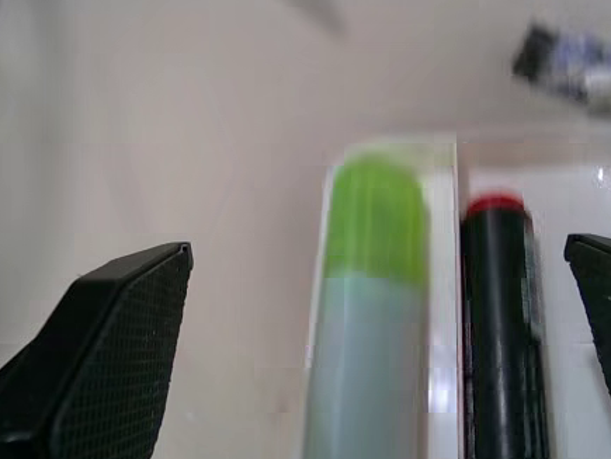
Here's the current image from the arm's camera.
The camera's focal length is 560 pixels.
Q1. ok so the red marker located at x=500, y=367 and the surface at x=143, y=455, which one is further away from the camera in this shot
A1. red marker located at x=500, y=367

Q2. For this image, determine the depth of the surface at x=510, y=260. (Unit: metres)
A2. 0.150

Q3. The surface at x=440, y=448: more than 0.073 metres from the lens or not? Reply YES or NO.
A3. YES.

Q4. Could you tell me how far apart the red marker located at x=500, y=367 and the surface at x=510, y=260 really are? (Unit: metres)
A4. 0.029

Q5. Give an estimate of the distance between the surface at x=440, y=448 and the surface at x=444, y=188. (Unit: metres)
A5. 0.074

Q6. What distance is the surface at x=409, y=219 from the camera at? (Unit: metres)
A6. 0.159

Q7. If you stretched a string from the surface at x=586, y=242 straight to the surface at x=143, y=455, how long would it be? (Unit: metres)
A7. 0.081

